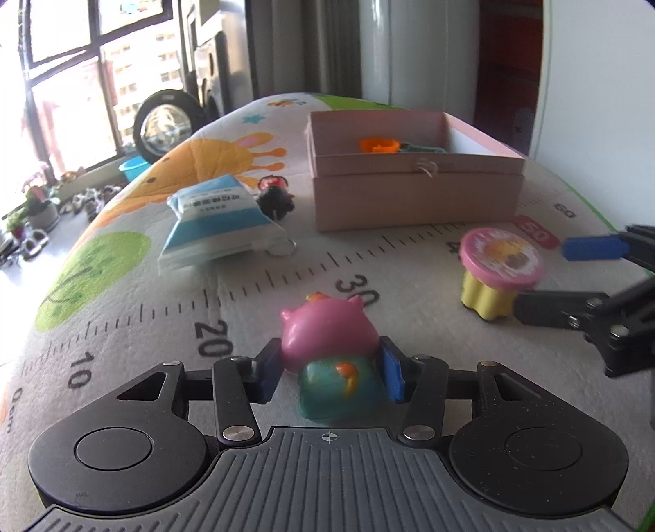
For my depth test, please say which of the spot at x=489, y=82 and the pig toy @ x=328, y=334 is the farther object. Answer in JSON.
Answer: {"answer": "spot at x=489, y=82"}
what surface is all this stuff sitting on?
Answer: a printed mat with ruler markings
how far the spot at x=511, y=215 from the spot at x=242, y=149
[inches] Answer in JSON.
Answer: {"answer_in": 14.9}
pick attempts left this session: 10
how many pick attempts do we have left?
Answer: There are 10 pick attempts left this session.
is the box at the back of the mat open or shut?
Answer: The box is open.
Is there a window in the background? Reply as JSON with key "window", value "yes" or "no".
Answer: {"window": "yes"}
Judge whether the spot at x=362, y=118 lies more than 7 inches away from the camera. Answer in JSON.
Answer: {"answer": true}
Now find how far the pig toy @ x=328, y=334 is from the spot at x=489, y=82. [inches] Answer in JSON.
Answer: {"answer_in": 42.2}
